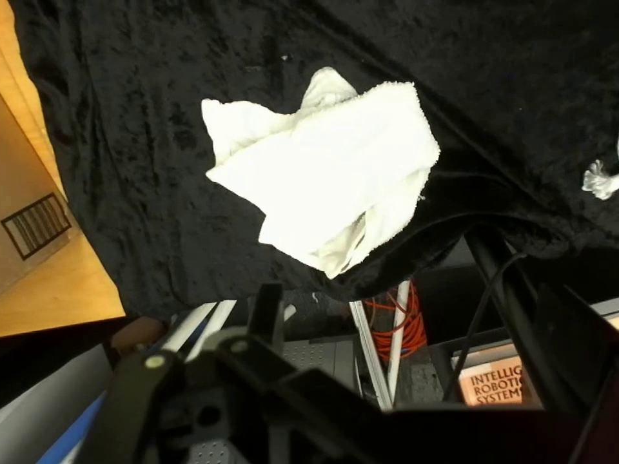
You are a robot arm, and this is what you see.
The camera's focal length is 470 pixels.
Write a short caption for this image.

White cloth on black velvety fabric

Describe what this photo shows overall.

A crumpled white cloth lies on a black velvety covering, with a frayed white rope end at the right edge. A cardboard box sits on a wooden surface at the left. Dark gripper parts, cables and assorted equipment fill the area at the bottom.

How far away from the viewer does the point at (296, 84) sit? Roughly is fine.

about 16 inches

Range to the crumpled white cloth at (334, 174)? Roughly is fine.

about 15 inches

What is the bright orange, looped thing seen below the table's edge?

It is a coiled orange cable or cord.

